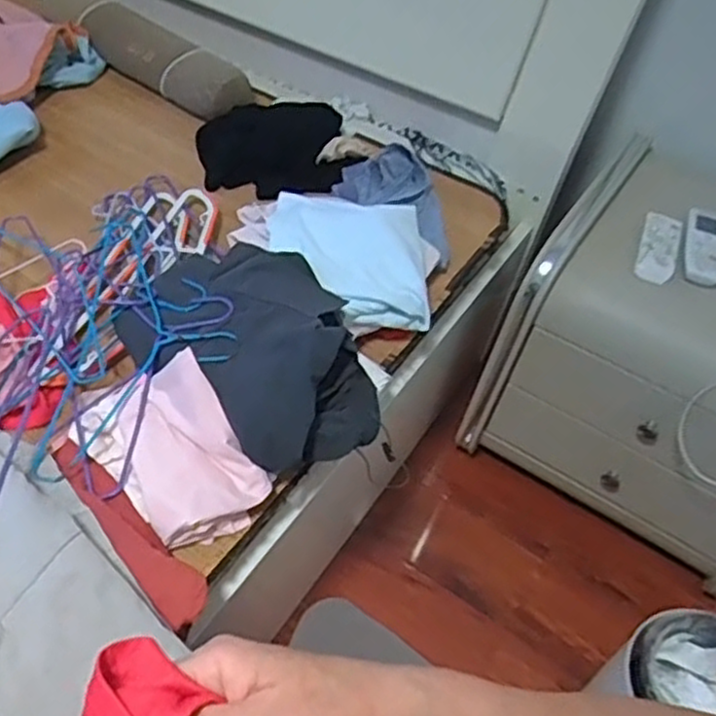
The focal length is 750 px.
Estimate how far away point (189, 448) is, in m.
0.76
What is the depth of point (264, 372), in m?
0.84
